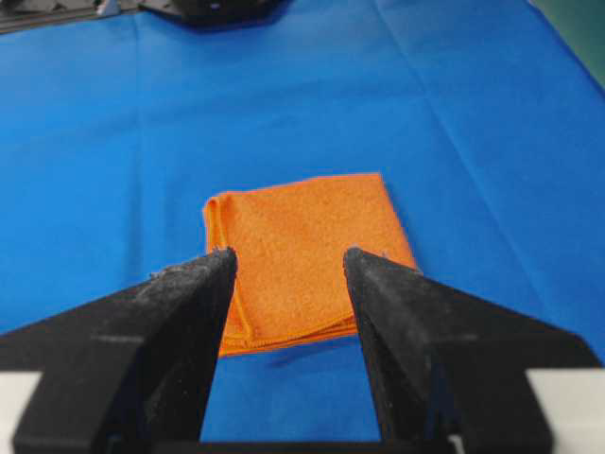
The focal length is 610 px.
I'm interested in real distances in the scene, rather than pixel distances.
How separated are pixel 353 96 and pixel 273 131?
0.093 meters

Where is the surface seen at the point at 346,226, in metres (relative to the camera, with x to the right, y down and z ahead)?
(0.036, -0.007, 0.465)

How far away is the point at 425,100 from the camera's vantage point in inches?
23.52

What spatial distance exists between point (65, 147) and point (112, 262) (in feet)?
0.572

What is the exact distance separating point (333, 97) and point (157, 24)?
0.278 meters

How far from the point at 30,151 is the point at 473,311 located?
1.873 ft

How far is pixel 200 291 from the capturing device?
118 millimetres

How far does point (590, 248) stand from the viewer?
1.473 ft

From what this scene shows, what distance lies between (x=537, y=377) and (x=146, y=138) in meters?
0.549

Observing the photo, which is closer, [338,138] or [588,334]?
[588,334]

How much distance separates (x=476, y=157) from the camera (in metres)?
0.531

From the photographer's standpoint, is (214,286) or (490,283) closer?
(214,286)

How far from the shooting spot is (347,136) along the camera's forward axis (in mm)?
565

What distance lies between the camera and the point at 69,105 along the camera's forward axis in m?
0.639

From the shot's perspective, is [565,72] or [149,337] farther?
[565,72]

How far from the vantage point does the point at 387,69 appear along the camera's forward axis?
643 millimetres

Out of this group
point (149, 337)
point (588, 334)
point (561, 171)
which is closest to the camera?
point (149, 337)

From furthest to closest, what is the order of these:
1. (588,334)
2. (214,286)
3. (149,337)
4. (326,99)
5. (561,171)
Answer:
(326,99) → (561,171) → (588,334) → (214,286) → (149,337)

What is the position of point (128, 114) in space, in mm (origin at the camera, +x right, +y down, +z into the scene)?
(-172, -122, 618)

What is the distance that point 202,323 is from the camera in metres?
0.123

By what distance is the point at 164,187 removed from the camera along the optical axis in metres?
0.534

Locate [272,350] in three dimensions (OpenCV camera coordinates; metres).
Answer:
(-0.017, 0.076, 0.406)

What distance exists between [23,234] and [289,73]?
1.024 ft
